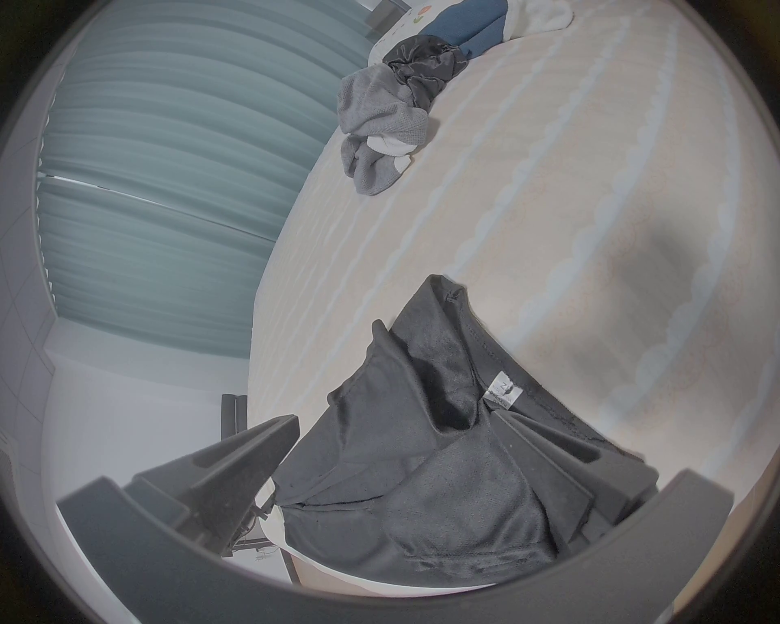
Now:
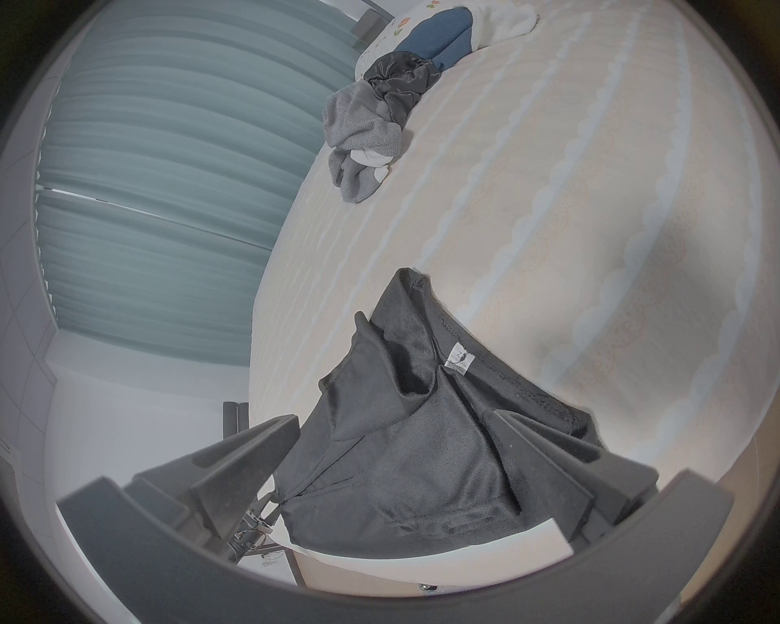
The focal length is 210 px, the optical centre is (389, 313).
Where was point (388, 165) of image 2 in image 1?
[410, 154]
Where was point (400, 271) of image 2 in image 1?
[431, 277]
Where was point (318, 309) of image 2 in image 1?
[325, 311]
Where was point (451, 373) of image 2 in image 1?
[493, 407]
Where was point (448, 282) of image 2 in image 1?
[490, 297]
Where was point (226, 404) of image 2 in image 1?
[224, 396]
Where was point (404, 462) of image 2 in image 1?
[429, 498]
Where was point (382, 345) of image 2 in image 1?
[407, 364]
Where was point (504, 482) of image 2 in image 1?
[545, 527]
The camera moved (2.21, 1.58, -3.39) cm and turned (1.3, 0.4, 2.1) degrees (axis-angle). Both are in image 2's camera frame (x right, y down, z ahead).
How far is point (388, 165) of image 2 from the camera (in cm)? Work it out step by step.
Same point in image 1: (410, 154)
Lens distortion: too large to triangulate
Estimated depth ≈ 30.2 cm
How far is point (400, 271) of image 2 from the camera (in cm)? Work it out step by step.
Same point in image 1: (431, 277)
Lens distortion: small
With the camera's turn undone = (431, 277) rotated by (-1.3, -0.4, -2.1) degrees = (428, 280)
Parallax in x = 428 - 400 = 28 px
Pixels from centre = 428 - 389 = 39 px
Depth = (focal length · move right - pixels from centre · move ahead) / parallax = (210 · 2.21 - 39 · (-3.39)) / 28 = (464.1 - (-132.21)) / 28 = 596.31 / 28 = 21.3 cm
